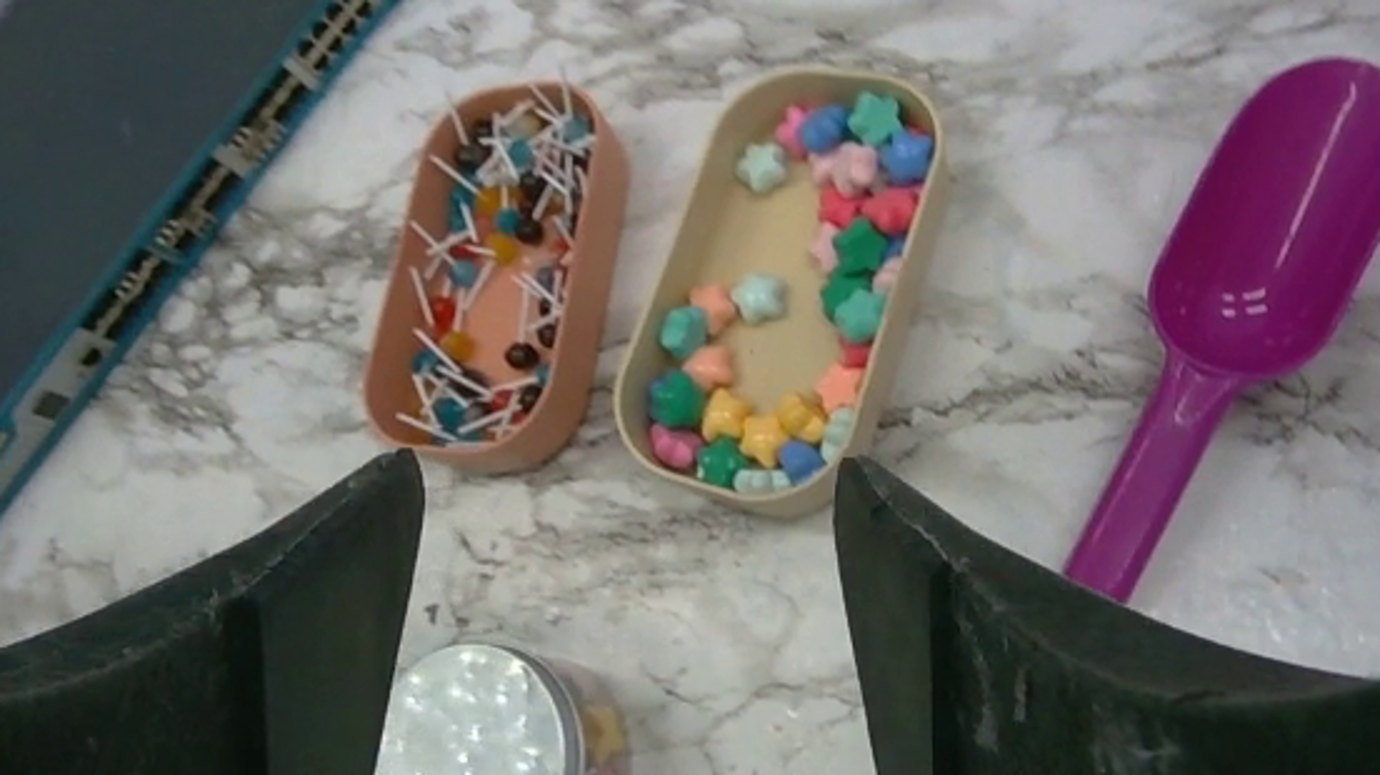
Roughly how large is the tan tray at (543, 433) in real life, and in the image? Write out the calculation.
Physical span ≈ 19.5 cm
Edge pixels: (455, 467), (554, 84)
Span in pixels = √((554 - 455)² + (467 - 84)²) = 396 px
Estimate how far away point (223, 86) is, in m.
0.578
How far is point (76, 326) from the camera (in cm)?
55.9
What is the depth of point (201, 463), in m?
0.536
